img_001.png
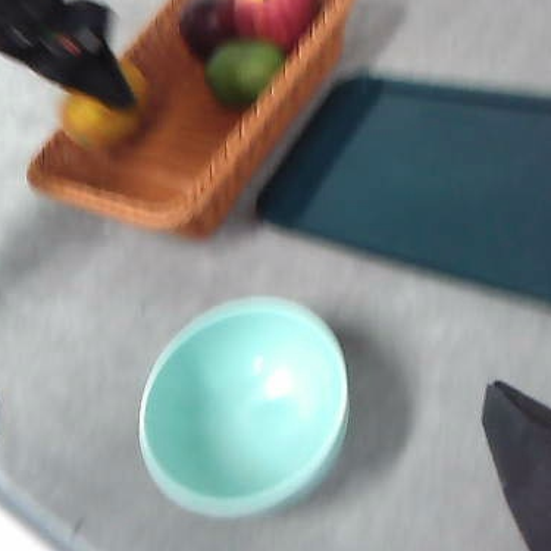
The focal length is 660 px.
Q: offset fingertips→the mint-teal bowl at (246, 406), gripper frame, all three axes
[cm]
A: 0.3 centimeters to the right; 16.6 centimeters down; 23.7 centimeters forward
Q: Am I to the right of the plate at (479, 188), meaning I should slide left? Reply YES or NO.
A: NO
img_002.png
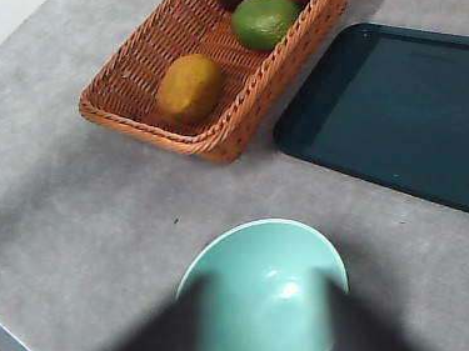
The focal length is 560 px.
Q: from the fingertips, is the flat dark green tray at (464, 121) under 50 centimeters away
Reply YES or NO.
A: YES
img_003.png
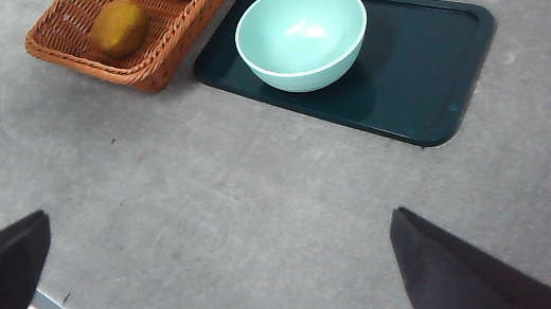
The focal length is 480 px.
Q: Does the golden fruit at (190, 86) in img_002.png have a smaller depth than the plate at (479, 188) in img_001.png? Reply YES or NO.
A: NO
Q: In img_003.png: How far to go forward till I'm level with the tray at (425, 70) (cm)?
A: 31.6 centimeters
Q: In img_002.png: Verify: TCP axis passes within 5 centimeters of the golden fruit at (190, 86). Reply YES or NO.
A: NO
